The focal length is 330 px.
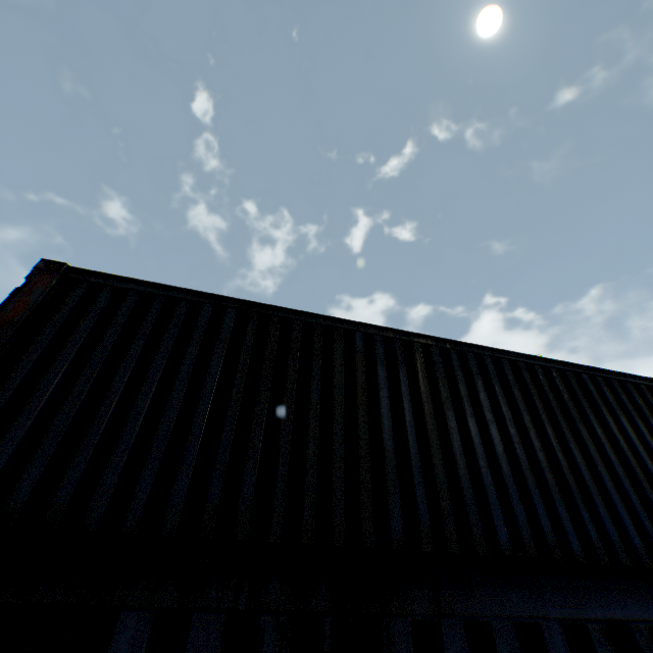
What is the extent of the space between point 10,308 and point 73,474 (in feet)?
6.74

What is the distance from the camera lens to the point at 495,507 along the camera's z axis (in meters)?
3.58

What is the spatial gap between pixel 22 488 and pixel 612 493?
6272 mm

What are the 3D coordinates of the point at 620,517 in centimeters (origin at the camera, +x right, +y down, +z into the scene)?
(351, 228, 390)

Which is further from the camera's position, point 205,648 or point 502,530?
point 502,530

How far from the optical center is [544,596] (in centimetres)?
182

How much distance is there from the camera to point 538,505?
12.2ft

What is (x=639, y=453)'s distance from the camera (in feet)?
15.1

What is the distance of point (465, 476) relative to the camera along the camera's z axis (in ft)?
12.2

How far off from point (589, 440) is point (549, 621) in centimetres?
368

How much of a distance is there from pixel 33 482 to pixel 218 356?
1.89 m

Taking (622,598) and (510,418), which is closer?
(622,598)

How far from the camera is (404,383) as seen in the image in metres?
4.32

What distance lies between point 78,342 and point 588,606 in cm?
473

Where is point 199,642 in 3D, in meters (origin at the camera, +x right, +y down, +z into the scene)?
(-0.54, 1.34, 1.39)

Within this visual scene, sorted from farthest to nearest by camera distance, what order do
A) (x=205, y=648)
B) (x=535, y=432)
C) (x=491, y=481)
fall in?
(x=535, y=432) → (x=491, y=481) → (x=205, y=648)

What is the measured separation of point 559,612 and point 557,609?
0.01 m

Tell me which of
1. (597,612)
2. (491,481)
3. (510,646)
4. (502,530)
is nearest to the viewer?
(510,646)

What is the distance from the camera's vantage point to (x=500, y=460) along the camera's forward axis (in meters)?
3.97

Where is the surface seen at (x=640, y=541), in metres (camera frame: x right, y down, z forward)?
(3.63, 2.48, 3.77)

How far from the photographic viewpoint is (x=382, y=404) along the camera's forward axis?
4.03 meters

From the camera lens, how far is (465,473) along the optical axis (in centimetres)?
374

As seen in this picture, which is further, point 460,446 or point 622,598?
point 460,446
